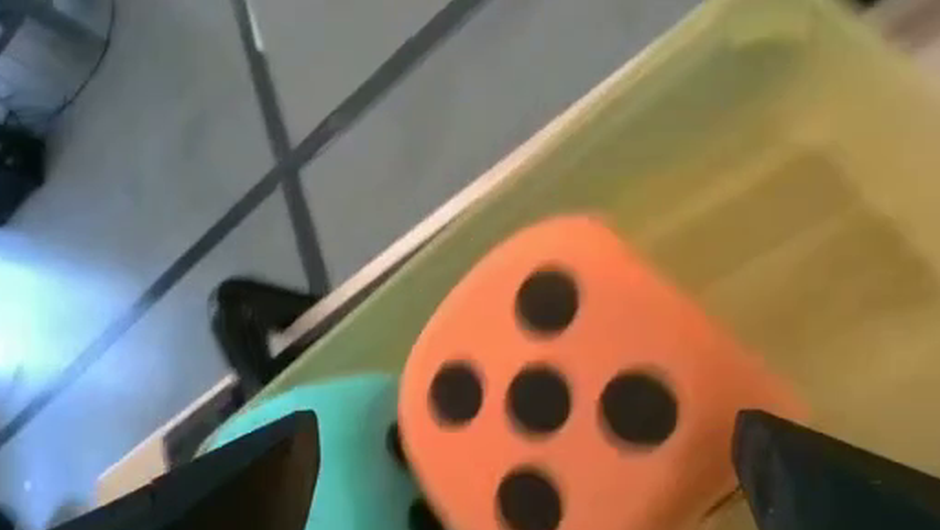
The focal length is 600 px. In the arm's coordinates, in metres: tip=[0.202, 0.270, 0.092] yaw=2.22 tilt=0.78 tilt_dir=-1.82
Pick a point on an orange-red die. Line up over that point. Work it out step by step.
Orange-red die: at (561, 433)
Where the gripper would land: (574, 436)
Error right in the picture ≈ -0.004 m
Error up in the picture ≈ 0.000 m
Picture right, in the arm's axes = (cos(yaw), sin(yaw)) = (cos(2.22), sin(2.22)) = (-0.605, 0.797)
Picture up, in the arm's axes = (-sin(yaw), cos(yaw)) = (-0.797, -0.605)
Move = error right * picture right + error up * picture up = -0.004 * (-0.605, 0.797) + 0.000 * (-0.797, -0.605) = (0.002, -0.003) m
Target = tip + move = (0.202, 0.270) + (0.002, -0.003) = (0.204, 0.267) m
Distance to move = sqrt(0.002^2 + (-0.003)^2) = 0.004 m
Lined up already (within 0.02 m)? 0.004 < 0.02, so yes
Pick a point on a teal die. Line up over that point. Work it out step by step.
Teal die: at (354, 485)
Where the gripper would land: (574, 436)
Error right in the picture ≈ -0.068 m
Error up in the picture ≈ -0.011 m
Picture right, in the arm's axes = (cos(yaw), sin(yaw)) = (cos(2.22), sin(2.22)) = (-0.605, 0.797)
Picture up, in the arm's axes = (-sin(yaw), cos(yaw)) = (-0.797, -0.605)
Move = error right * picture right + error up * picture up = -0.068 * (-0.605, 0.797) + (-0.011) * (-0.797, -0.605) = (0.050, -0.048) m
Target = tip + move = (0.202, 0.270) + (0.050, -0.048) = (0.252, 0.222) m
Distance to move = sqrt(0.050^2 + (-0.048)^2) = 0.069 m
Lined up already (within 0.02 m)? 0.069 >= 0.02, so no
